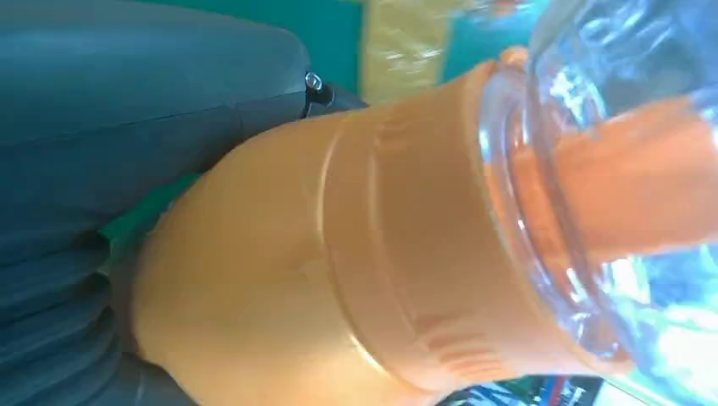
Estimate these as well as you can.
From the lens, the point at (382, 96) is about 36.1 cm away.
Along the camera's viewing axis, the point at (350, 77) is 33.1 cm out.
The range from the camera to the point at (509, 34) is 50.2 cm.
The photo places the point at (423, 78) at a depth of 39.5 cm.
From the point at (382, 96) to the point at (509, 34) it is 26.6 cm.
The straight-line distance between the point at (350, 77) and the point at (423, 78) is 10.2 cm.
